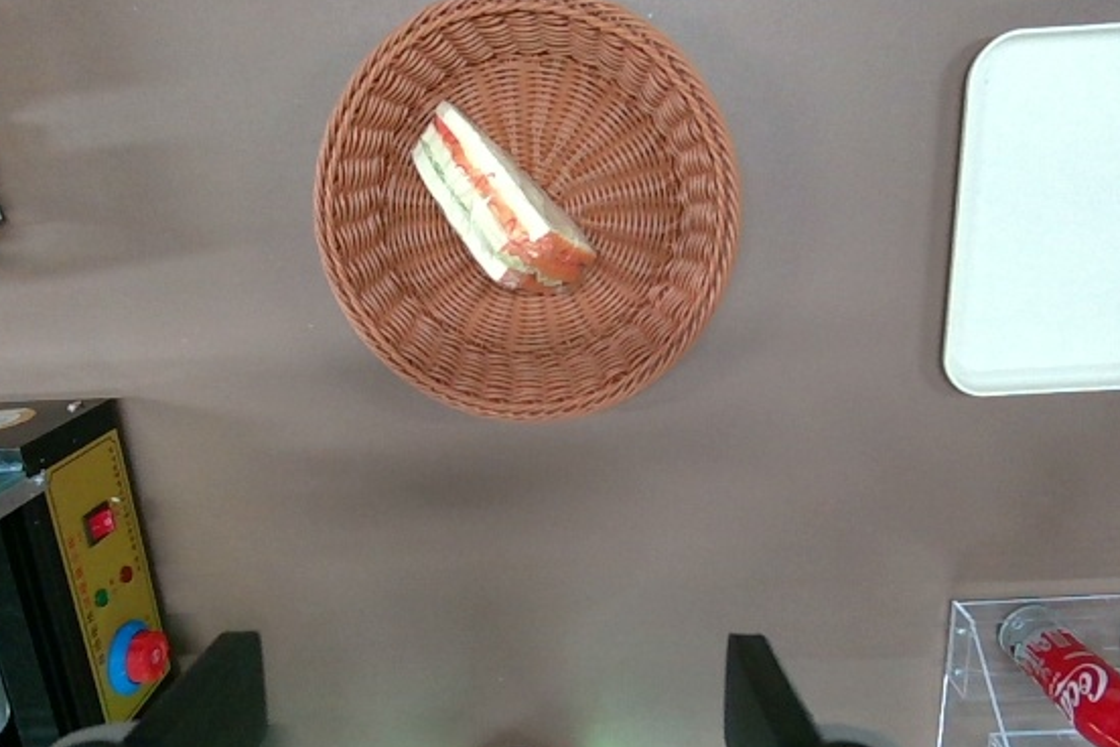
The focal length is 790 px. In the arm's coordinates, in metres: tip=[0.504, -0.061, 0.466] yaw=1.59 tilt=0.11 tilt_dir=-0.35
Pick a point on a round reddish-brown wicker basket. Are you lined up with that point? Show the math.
Round reddish-brown wicker basket: at (656, 303)
Spot straight below the gripper: (562, 306)
Gap right in the image ≈ 0.070 m
Gap up in the image ≈ 0.004 m
Image right, in the arm's axes = (cos(yaw), sin(yaw)) = (cos(1.59), sin(1.59)) = (-0.019, 1.000)
Image up, in the arm's axes = (-sin(yaw), cos(yaw)) = (-1.000, -0.019)
Move = gap right * image right + gap up * image up = 0.070 * (-0.019, 1.000) + 0.004 * (-1.000, -0.019) = (-0.005, 0.070) m
New position = tip + move = (0.504, -0.061) + (-0.005, 0.070) = (0.499, 0.009) m
Length of the move = sqrt((-0.005)^2 + 0.070^2) = 0.070 m
Lined up (within 0.02 m)? 0.070 >= 0.02, so no
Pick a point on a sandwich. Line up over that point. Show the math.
Sandwich: at (500, 204)
Spot straight below the gripper: (562, 306)
Gap right in the image ≈ -0.034 m
Gap up in the image ≈ 0.079 m
Image right, in the arm's axes = (cos(yaw), sin(yaw)) = (cos(1.59), sin(1.59)) = (-0.019, 1.000)
Image up, in the arm's axes = (-sin(yaw), cos(yaw)) = (-1.000, -0.019)
Move = gap right * image right + gap up * image up = -0.034 * (-0.019, 1.000) + 0.079 * (-1.000, -0.019) = (-0.078, -0.036) m
New position = tip + move = (0.504, -0.061) + (-0.078, -0.036) = (0.426, -0.097) m
Length of the move = sqrt((-0.078)^2 + (-0.036)^2) = 0.086 m
Lined up already (within 0.02 m)? 0.086 >= 0.02, so no
